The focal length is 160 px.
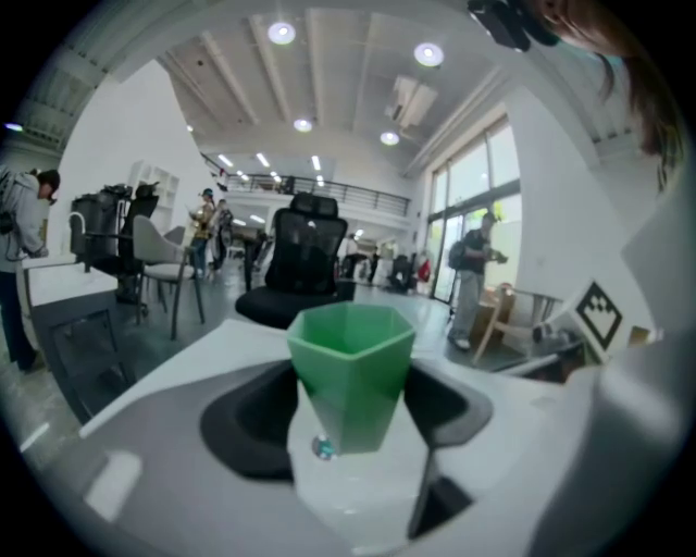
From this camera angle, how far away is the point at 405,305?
3.300m

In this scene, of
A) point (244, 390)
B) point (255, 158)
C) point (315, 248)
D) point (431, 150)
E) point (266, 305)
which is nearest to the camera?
point (244, 390)

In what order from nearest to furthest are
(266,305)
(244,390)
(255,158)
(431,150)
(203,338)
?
(244,390)
(203,338)
(266,305)
(431,150)
(255,158)

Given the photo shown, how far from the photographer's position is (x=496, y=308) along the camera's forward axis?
1.058m

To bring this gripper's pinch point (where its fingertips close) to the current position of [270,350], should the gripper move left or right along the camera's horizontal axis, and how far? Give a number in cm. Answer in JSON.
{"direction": "left", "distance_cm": 17.7}

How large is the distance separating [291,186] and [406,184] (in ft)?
13.933

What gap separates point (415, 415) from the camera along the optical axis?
81 millimetres

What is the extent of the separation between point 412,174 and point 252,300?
6878 millimetres

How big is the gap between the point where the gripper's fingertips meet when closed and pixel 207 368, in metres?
0.292

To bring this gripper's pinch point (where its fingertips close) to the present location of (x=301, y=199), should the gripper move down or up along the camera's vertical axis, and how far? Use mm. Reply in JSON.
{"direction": "up", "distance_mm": 606}

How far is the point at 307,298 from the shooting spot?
91.5cm

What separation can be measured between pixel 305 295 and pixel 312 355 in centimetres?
94.4

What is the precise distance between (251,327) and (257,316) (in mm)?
237

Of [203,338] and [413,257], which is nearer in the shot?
[203,338]

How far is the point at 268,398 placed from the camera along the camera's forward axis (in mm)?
70

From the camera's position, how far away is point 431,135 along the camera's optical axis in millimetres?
3795

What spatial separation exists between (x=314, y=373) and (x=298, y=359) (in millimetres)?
12

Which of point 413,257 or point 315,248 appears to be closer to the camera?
point 315,248

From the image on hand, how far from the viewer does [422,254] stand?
4.418 metres

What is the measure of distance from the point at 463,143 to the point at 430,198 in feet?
6.906

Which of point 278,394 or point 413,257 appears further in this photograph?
point 413,257

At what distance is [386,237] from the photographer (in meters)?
5.891

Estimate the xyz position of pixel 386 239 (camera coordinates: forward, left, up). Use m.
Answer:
(5.917, -1.376, 1.458)

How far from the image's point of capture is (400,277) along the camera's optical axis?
14.689 feet

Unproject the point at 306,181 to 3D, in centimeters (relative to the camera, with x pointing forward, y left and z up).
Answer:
(520.2, 153.2, 346.9)

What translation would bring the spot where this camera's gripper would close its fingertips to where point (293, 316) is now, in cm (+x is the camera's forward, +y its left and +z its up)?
(52.4, 23.6, -9.6)

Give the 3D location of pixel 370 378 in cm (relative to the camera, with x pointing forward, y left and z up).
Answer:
(7.6, -1.1, -5.1)
